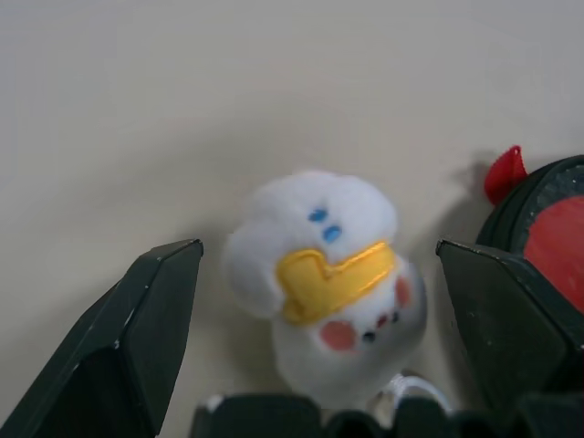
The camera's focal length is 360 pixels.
Query: Depth estimate for the charm near (x=324, y=284), please. A rough figure will do. Say it as you would aloud.
Result: Eighty-seven millimetres
Query: The surface at (x=558, y=264) or the surface at (x=119, y=284): which one is nearer the camera?
Result: The surface at (x=119, y=284)
Query: Estimate the real-world distance between the charm near (x=324, y=284) and the surface at (x=477, y=322). A rough figure will do. Say it as you would aloud.
Result: Thirty-five millimetres
Query: What's the distance to the surface at (x=336, y=269) from the camera position? A rough figure will do. Say it as you would aloud.
Result: Eighty-seven millimetres
